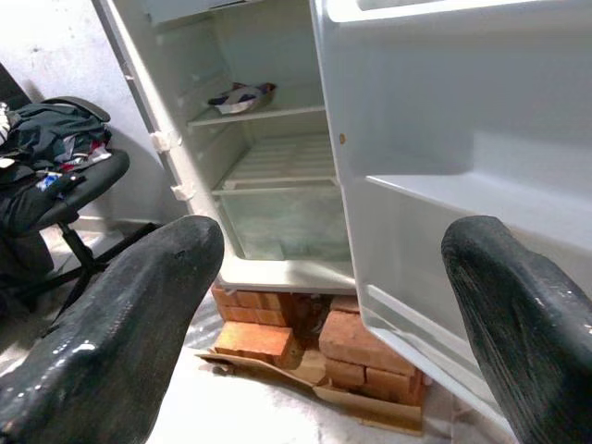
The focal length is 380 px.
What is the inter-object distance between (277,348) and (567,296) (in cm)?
95.2

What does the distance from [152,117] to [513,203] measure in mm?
627

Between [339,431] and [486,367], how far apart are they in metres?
0.86

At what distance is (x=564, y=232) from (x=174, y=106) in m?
0.68

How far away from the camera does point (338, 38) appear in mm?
411

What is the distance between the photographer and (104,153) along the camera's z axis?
1.23m

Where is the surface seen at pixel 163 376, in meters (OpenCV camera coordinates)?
(-0.027, 0.031, 0.074)

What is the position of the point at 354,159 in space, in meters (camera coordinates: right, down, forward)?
(0.077, -0.079, 0.502)

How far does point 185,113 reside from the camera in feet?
2.58

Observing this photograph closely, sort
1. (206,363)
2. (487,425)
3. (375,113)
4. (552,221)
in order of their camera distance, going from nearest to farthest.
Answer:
(552,221), (375,113), (487,425), (206,363)

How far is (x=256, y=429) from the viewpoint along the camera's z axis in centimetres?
85.9

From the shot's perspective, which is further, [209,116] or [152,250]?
[209,116]

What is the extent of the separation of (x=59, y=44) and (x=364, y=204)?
1247 millimetres

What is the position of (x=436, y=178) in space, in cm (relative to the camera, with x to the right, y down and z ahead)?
(17.1, -5.0, 46.0)

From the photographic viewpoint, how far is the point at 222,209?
91.1 cm

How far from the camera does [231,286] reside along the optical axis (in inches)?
37.38

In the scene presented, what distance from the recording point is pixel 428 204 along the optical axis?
18.14 inches

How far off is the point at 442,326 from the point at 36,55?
4.984 feet

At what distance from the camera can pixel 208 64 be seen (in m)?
0.86

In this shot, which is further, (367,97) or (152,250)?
(367,97)

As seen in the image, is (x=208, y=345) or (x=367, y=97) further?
(x=208, y=345)

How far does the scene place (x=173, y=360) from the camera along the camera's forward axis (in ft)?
0.26

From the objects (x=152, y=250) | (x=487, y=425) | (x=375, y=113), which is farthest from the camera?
(x=487, y=425)
